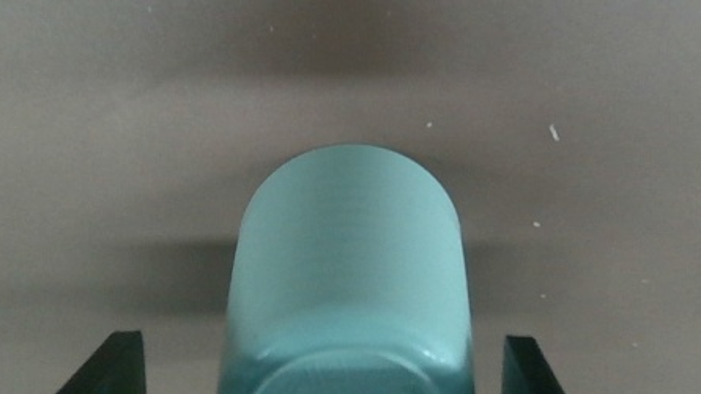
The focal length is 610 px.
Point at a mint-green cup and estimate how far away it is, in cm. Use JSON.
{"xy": [347, 393], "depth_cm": 11.9}
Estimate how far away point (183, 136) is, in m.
0.189
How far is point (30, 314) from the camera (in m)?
0.204
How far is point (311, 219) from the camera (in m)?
0.154
